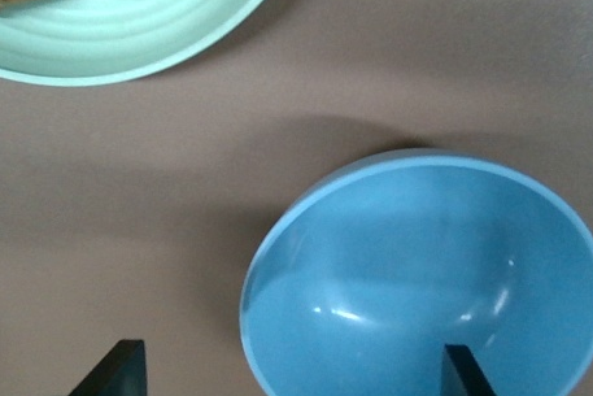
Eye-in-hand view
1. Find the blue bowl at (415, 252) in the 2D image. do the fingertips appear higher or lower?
Lower
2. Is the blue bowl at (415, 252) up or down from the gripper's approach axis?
Up
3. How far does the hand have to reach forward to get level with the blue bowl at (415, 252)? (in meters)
0.069 meters
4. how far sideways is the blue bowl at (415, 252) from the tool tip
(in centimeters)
Right by 5.1 centimeters
